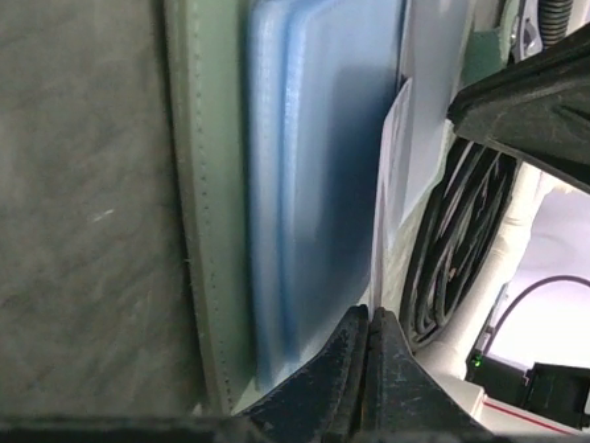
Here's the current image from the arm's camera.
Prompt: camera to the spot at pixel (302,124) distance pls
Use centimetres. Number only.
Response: 11.1

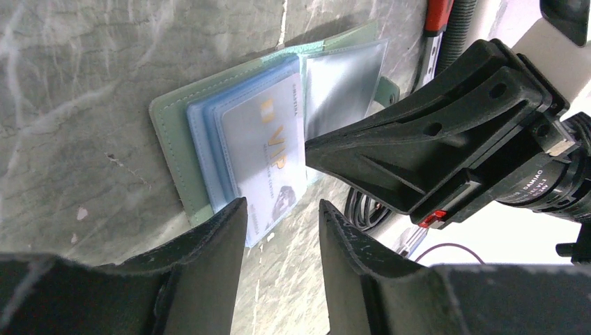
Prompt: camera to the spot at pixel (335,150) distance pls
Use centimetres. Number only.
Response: 18.2

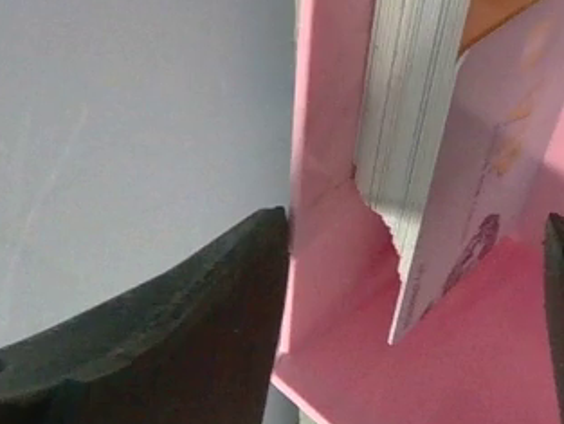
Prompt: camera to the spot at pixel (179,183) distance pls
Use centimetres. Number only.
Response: 29.3

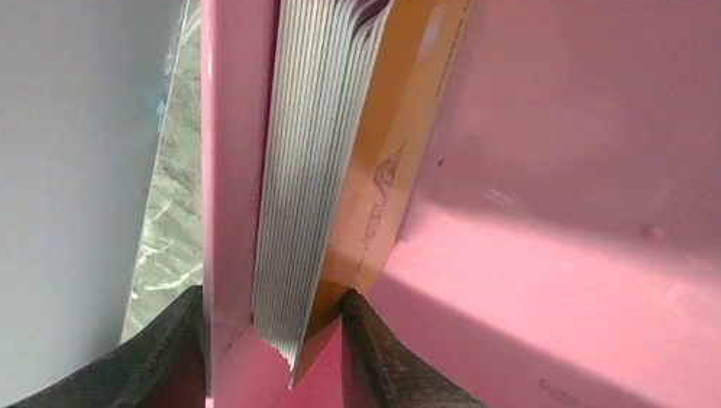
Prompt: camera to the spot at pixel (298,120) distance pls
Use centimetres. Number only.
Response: 10.1

